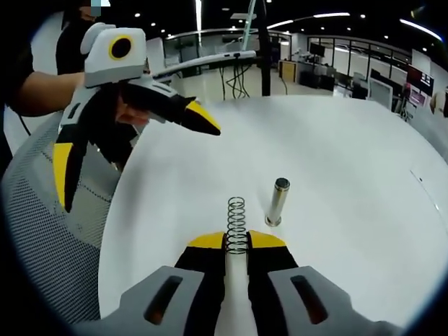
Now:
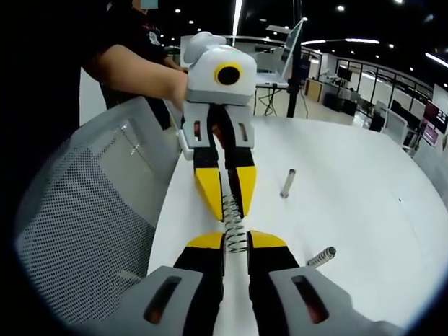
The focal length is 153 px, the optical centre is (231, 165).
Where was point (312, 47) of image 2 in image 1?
[280, 29]
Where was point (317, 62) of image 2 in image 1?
[287, 43]
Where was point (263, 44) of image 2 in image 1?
[230, 34]
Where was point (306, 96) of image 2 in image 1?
[282, 78]
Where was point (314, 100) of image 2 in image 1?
[290, 81]
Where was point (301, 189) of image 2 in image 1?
[300, 198]
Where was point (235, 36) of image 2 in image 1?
[200, 31]
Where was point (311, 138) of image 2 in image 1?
[297, 115]
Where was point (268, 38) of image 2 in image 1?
[234, 27]
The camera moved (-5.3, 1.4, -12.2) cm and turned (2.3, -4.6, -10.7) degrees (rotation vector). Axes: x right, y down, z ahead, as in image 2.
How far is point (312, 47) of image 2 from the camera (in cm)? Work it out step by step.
In image 1: (280, 29)
Lens distortion: too large to triangulate
Depth ≈ 401.2 cm
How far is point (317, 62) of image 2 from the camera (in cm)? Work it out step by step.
In image 1: (287, 43)
Lens distortion: too large to triangulate
Depth ≈ 427.9 cm
